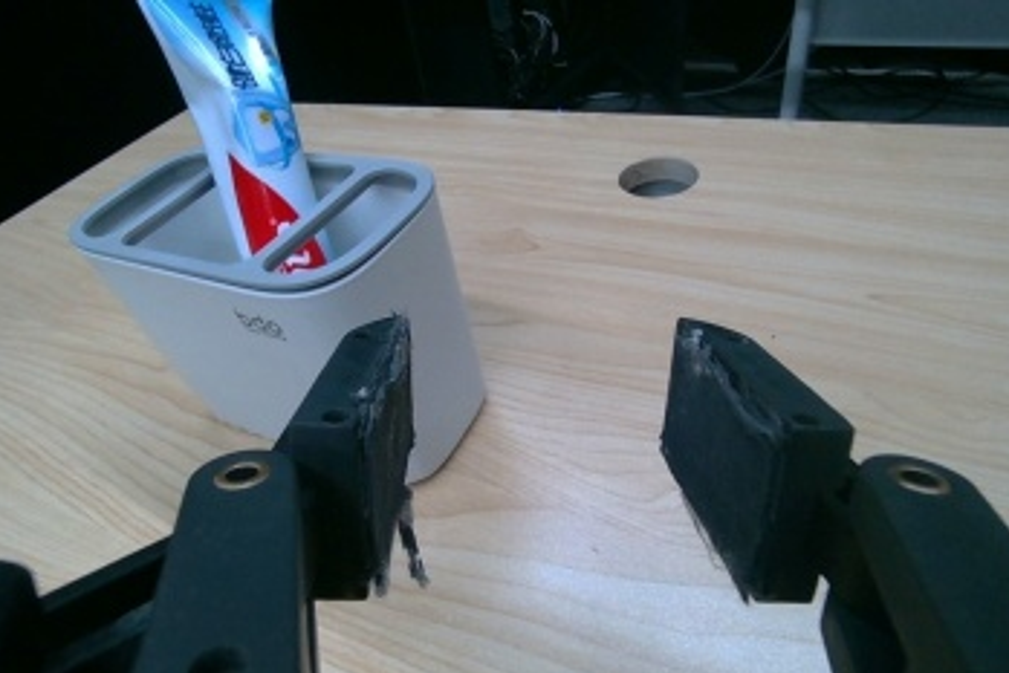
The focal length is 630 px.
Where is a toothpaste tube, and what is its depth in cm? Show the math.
Pixel: (212, 33)
Edge pixels: (198, 127), (287, 90)
Size in pixels = √((287 - 198)² + (127 - 90)²) = 96 px
Real size ≈ 3.8 cm
Distance from the camera = focal length · real size / size in pixels = 630 · 3.8 / 96 = 24.9 cm
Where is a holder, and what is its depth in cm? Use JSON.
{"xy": [247, 324], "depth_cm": 21.4}
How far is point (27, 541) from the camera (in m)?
0.287
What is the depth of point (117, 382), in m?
0.360
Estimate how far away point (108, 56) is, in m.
0.883
